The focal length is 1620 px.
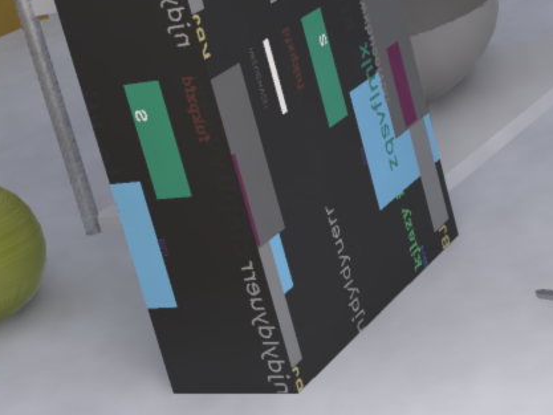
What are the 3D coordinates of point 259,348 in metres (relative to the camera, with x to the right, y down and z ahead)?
(-0.007, 0.059, 0.687)

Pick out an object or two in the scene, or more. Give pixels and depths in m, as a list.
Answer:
- box [257,119]: 0.673 m

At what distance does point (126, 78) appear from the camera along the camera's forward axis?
66.7 centimetres

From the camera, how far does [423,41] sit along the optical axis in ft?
3.21

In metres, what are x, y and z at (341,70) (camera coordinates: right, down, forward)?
(0.029, -0.062, 0.733)

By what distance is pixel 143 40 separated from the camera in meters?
0.66

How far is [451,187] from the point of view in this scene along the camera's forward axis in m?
0.90

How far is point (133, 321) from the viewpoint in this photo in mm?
828

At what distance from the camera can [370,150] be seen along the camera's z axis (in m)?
0.75

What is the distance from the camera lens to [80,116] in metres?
1.35

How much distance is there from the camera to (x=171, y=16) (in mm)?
644
